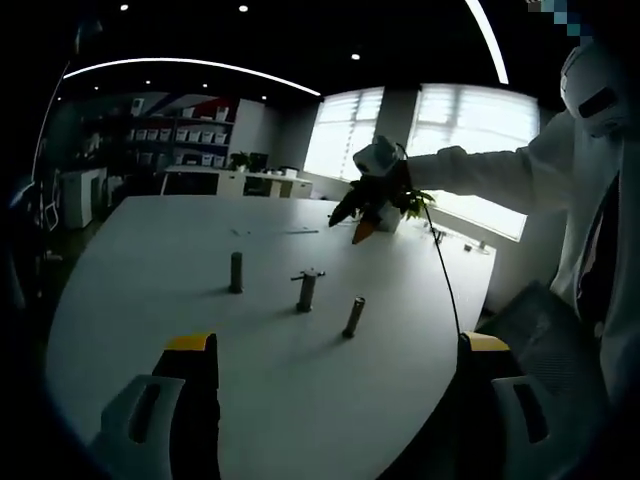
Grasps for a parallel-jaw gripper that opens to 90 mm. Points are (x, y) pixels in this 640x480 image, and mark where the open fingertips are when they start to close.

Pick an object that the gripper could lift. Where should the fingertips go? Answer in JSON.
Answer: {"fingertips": [[339, 323], [367, 312]]}

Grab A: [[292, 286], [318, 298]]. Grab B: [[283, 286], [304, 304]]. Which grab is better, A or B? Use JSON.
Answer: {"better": "A", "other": "misses"}

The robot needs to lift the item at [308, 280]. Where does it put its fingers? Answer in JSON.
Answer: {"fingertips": [[293, 287], [320, 293]]}

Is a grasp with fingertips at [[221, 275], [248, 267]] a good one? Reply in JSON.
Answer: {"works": true}

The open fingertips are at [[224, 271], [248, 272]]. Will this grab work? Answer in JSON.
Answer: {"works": true}

